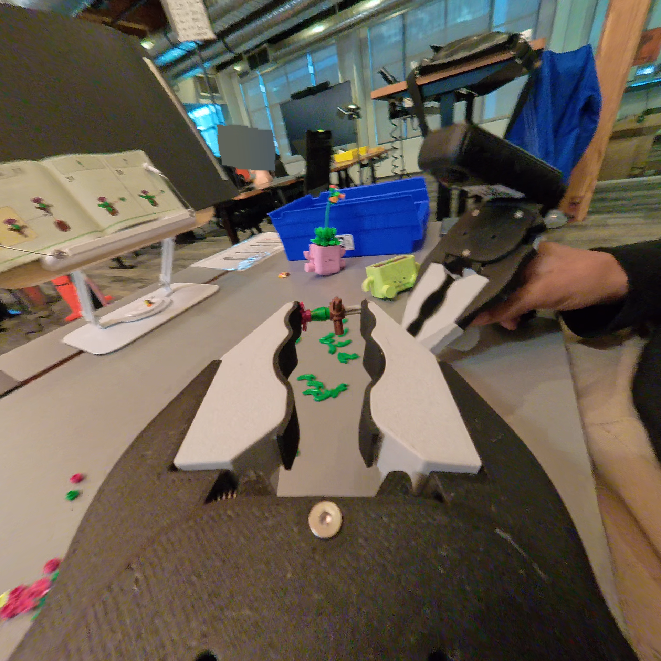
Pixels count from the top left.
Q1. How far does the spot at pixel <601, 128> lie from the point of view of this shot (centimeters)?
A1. ~192.9 cm.

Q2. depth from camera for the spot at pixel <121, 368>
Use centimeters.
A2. ~35.5 cm.

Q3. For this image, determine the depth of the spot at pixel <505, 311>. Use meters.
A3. ~0.225 m.

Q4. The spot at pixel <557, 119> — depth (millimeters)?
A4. ~1604 mm.

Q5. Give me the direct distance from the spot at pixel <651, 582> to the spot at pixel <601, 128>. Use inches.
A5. ~114.5 in.

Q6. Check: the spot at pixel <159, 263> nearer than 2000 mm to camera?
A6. Nope.

